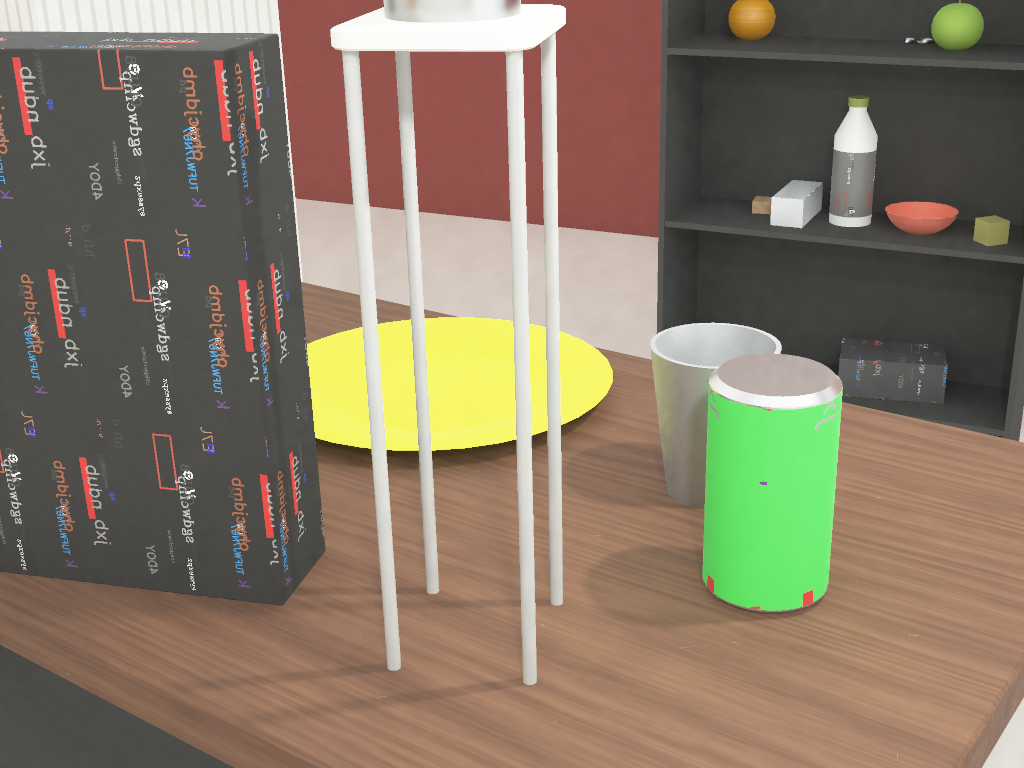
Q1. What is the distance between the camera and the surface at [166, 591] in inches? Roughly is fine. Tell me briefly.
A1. Approximately 28 inches.

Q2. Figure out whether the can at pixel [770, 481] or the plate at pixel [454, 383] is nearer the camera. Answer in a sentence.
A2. That would be the can.

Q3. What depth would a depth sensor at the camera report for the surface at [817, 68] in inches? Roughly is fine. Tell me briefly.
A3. 82 inches from the camera.

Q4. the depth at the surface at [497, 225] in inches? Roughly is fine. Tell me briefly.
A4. About 163 inches.

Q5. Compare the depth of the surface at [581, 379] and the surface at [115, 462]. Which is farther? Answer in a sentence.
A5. The farther one is the surface at [581, 379].

